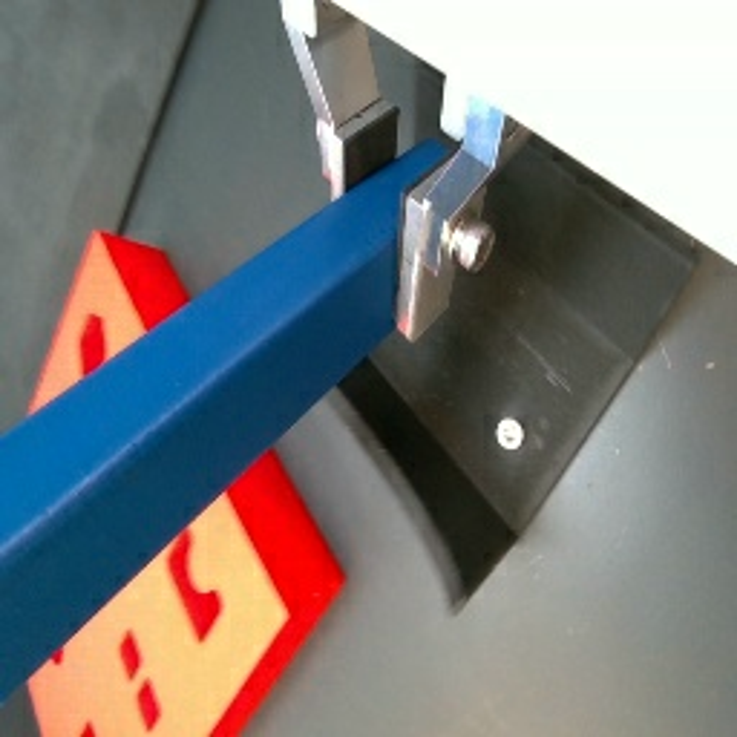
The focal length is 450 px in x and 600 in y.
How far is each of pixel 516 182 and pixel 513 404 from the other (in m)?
0.068

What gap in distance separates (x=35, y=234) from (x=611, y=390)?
15.81 inches

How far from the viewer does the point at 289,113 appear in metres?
0.275

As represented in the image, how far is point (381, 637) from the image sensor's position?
231 mm

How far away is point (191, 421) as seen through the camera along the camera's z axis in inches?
3.93

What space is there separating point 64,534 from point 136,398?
0.078ft

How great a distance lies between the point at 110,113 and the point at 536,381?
0.327 m

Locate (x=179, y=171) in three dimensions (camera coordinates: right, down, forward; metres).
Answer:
(-0.132, -0.110, 0.329)

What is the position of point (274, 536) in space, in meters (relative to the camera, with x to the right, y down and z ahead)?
(-0.043, 0.063, 0.228)

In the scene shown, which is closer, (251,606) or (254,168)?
(251,606)

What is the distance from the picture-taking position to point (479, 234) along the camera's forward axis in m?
0.116

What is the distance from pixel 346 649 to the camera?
0.794 feet

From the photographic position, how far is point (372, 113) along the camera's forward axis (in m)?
0.138

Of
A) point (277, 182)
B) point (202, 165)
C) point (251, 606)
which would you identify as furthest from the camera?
point (202, 165)

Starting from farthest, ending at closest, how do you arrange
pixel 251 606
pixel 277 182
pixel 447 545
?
pixel 277 182 > pixel 251 606 > pixel 447 545

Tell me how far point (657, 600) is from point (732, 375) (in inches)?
2.68

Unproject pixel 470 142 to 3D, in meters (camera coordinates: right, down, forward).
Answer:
(0.028, -0.044, 0.115)

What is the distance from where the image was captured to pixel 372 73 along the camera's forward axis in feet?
0.450

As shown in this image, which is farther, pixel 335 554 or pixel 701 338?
pixel 335 554

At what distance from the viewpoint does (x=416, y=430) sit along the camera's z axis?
0.203 m

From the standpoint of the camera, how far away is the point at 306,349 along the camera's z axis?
12.0 centimetres

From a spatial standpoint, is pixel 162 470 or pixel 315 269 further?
pixel 315 269
